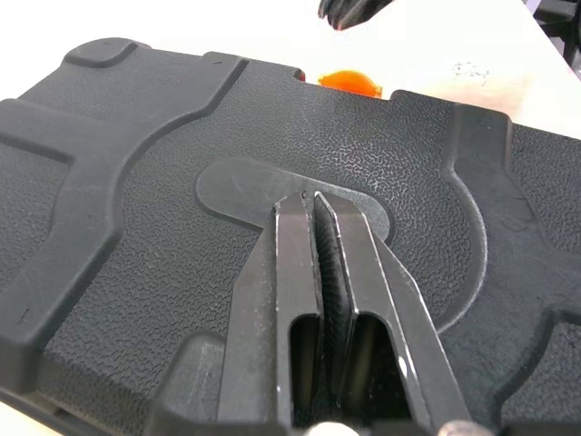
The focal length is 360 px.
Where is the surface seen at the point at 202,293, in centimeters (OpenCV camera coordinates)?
(-2.3, 2.0, 9.5)

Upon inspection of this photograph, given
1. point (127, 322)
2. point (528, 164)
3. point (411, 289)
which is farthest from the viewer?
point (528, 164)

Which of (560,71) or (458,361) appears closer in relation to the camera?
(458,361)

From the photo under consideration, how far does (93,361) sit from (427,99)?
0.483 ft

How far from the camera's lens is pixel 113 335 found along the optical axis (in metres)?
0.091

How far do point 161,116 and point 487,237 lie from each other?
12.5 centimetres

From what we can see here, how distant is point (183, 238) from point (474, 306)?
0.083 m

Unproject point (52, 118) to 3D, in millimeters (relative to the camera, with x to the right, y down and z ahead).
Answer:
(-97, -40, 145)

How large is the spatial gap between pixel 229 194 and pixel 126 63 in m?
0.117

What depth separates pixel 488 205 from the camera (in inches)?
4.33

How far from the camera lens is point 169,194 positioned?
11.8 centimetres

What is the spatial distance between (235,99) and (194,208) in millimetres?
60

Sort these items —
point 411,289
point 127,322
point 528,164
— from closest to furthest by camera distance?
point 411,289, point 127,322, point 528,164

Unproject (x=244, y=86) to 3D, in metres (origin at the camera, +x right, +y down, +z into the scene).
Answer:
(-0.020, -0.057, 0.156)

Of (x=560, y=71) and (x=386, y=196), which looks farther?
(x=560, y=71)

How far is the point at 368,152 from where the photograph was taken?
13.0cm

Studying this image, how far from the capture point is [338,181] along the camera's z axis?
122 millimetres

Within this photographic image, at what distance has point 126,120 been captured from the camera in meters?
0.141

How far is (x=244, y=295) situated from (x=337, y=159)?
80 mm

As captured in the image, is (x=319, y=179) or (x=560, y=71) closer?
(x=319, y=179)

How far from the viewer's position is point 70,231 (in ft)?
0.354

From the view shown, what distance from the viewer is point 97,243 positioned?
4.09 inches

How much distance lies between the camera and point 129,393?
0.270 ft
